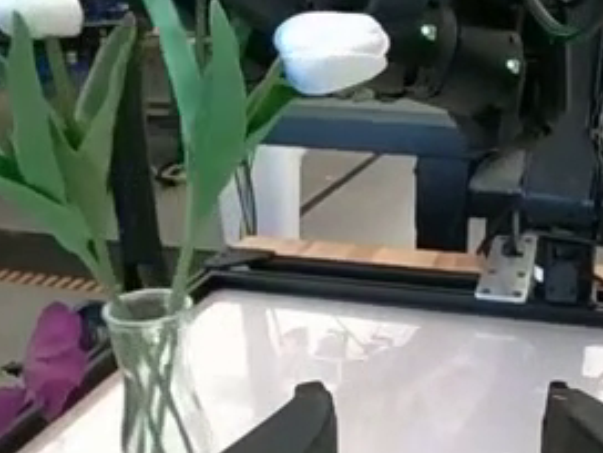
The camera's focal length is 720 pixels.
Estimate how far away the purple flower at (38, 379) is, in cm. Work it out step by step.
Physical span ≈ 3.5 cm
Opposite edges: (3, 431), (80, 320)
Apparent span = √((80 - 3)² + (431 - 320)²) = 135 px
Distance from the camera = focal length · physical span / apparent span = 720 · 3.5 / 135 = 18.7 cm
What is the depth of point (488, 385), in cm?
58.6
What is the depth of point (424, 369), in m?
0.610
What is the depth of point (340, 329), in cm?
68.2
